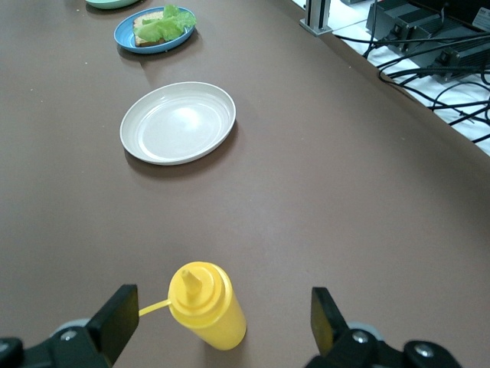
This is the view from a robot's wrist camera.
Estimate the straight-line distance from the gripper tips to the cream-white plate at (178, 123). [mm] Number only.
417
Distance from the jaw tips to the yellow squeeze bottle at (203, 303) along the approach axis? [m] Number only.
0.031
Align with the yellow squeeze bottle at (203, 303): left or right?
left
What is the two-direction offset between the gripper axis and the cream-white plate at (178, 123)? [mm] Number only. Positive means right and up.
-109, 127
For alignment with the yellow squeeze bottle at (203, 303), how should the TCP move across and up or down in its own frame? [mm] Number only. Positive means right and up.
-18, -22
